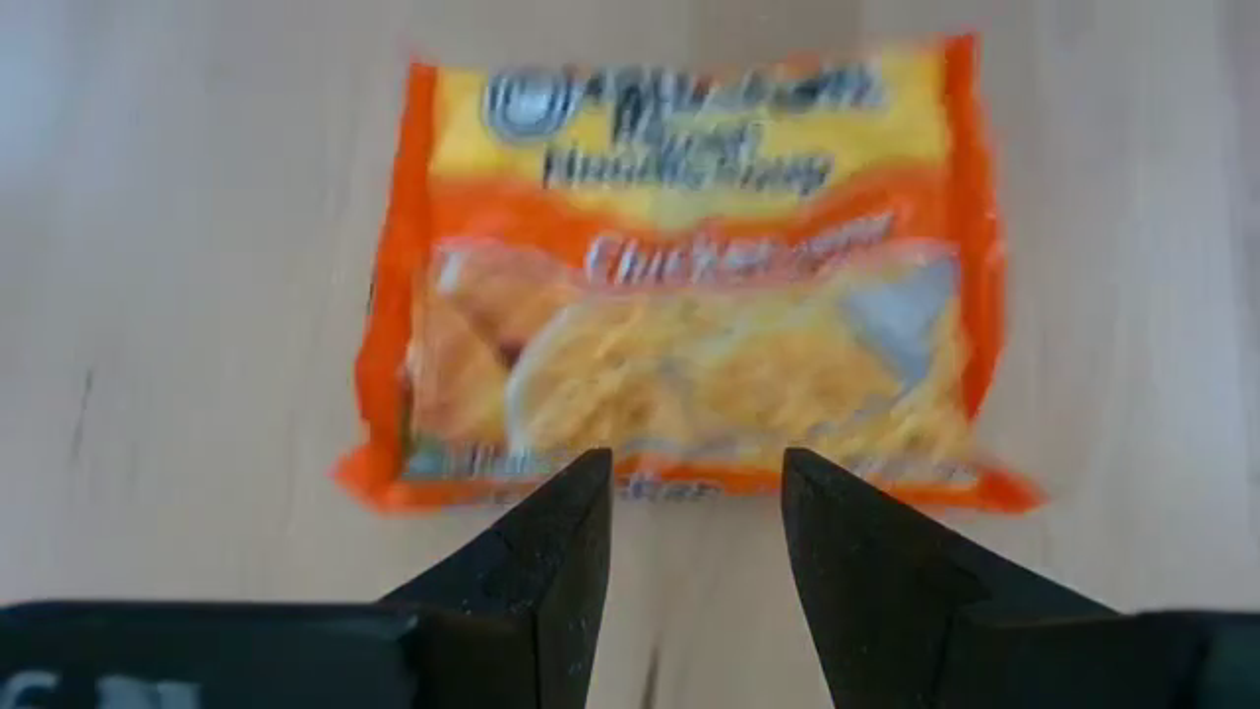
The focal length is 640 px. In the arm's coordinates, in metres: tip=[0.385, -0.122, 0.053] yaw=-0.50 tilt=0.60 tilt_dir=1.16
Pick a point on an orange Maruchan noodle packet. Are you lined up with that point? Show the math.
Orange Maruchan noodle packet: at (693, 266)
Where the gripper would land if lowered straight down: (691, 484)
Error right in the picture ≈ 0.002 m
Error up in the picture ≈ 0.047 m
Picture right, in the arm's axes = (cos(yaw), sin(yaw)) = (cos(-0.50), sin(-0.50)) = (0.878, -0.479)
Picture up, in the arm's axes = (-sin(yaw), cos(yaw)) = (0.479, 0.878)
Move = error right × picture right + error up × picture up = 0.002 × (0.878, -0.479) + 0.047 × (0.479, 0.878) = (0.024, 0.040) m
Target = tip + move = (0.385, -0.122) + (0.024, 0.040) = (0.409, -0.082) m
Length of the move = √(0.024² + 0.040²) = 0.047 m
Lined up (within 0.02 m)? 0.047 ≥ 0.02, so no
